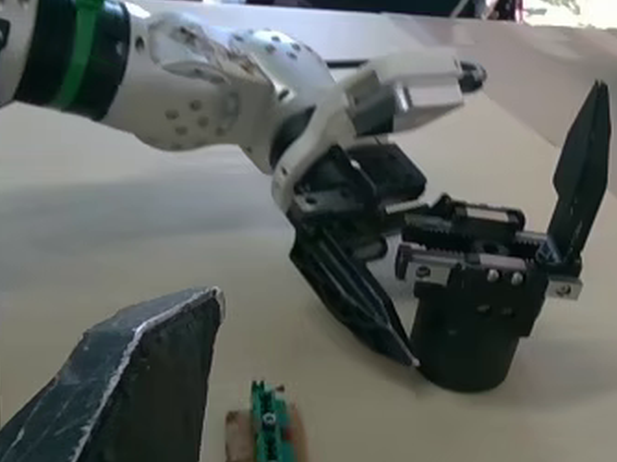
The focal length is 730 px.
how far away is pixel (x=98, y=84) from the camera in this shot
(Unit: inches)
13.3

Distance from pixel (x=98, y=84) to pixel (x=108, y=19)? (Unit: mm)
29

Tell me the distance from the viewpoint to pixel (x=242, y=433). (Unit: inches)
10.7

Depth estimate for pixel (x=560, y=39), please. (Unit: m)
0.833

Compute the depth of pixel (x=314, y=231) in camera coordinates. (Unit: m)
0.324

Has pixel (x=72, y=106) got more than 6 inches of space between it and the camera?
yep

